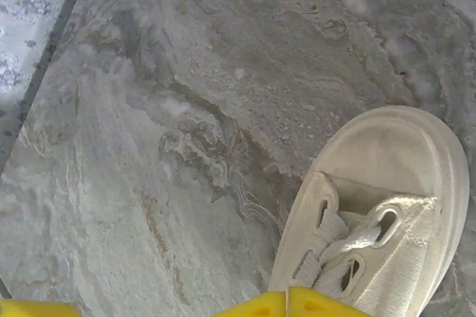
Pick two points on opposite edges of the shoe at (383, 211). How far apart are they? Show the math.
Actual size ≈ 9.2 cm
Endpoints: (301, 187), (460, 234)
Apparent size = √((460 - 301)² + (234 - 187)²) = 166 px
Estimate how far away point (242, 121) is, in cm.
32.0
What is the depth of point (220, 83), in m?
0.34
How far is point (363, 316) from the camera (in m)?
0.08
